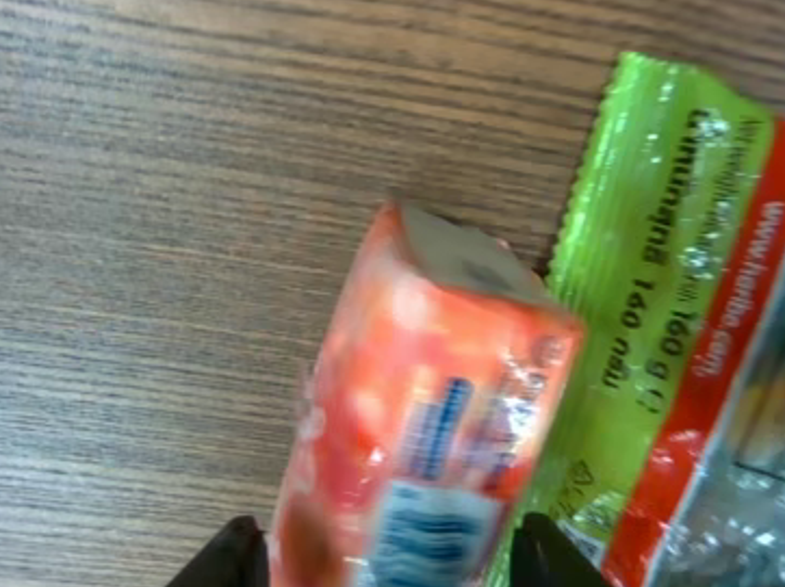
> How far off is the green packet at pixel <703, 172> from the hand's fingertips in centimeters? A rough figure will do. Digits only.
8
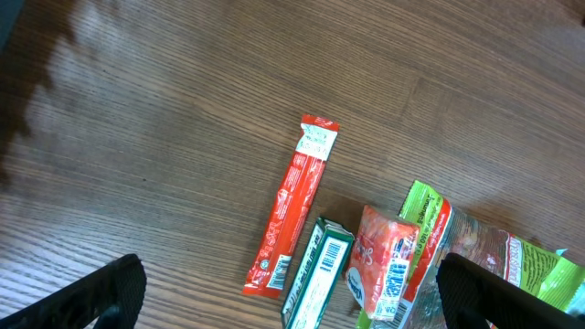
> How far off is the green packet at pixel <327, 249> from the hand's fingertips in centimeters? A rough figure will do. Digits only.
13
